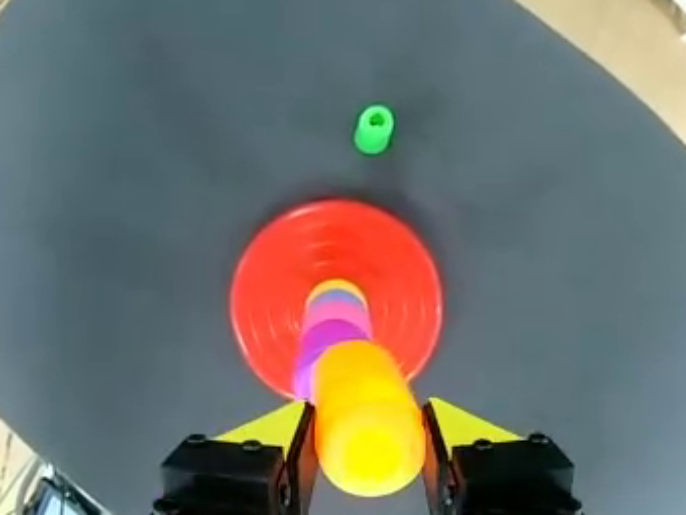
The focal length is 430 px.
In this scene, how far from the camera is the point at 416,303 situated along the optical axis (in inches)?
13.00

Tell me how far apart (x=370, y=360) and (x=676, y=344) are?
0.441m

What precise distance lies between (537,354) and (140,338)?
36.3 cm

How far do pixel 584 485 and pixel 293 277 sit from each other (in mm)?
385

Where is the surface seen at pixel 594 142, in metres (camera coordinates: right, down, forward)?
(0.243, -0.113, 0.354)

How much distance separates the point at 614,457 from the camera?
0.367 meters

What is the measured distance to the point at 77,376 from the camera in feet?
1.148

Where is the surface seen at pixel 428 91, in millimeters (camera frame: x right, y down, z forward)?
(73, -145, 349)

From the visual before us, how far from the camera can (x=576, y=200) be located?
0.355 metres

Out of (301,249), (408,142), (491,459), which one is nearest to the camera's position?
(491,459)

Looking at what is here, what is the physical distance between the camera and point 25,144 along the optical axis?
13.40 inches

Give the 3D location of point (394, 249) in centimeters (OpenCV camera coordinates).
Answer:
(4.0, -0.6, 32.9)

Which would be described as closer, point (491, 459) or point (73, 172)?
point (491, 459)

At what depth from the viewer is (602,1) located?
103.3 cm

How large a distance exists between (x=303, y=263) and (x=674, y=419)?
465 millimetres

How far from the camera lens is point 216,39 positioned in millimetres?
343

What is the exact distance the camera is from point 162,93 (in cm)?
34.4

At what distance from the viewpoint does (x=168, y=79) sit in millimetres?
343

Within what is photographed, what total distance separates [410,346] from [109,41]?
40.5cm

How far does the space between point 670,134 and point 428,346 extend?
1.180 feet

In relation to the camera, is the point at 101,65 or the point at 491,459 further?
the point at 101,65

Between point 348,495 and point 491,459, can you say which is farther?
point 348,495

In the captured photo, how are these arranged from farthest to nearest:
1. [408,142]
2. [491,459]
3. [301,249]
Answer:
[408,142]
[301,249]
[491,459]
